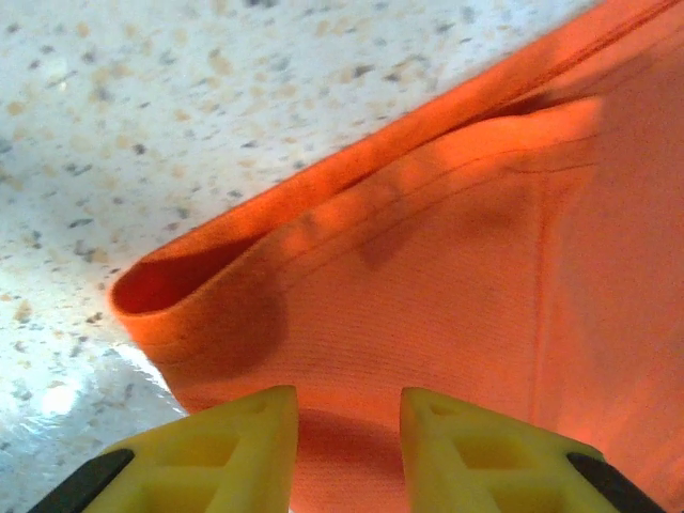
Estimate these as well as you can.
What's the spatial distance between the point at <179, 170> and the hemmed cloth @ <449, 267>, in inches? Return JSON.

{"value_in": 3.2}

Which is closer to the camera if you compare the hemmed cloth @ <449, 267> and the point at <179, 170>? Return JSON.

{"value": "point at <179, 170>"}

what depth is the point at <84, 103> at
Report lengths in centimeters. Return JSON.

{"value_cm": 7.3}

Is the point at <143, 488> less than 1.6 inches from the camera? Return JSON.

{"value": false}

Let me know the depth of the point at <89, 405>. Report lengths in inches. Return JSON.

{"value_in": 3.8}

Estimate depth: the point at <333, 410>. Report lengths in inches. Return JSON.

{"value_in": 4.9}

